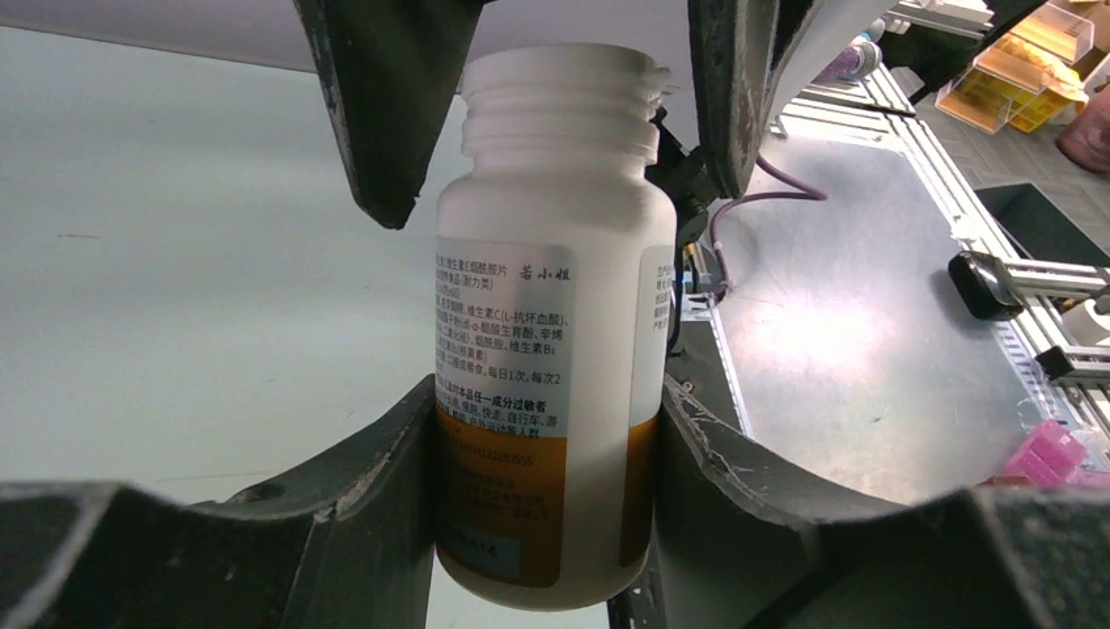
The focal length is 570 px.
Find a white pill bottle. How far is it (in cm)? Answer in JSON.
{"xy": [550, 262], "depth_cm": 9.6}
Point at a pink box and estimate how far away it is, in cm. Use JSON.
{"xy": [1047, 452], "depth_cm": 50.6}
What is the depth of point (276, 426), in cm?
38.1
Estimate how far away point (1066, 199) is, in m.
2.583
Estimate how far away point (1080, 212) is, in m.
2.549
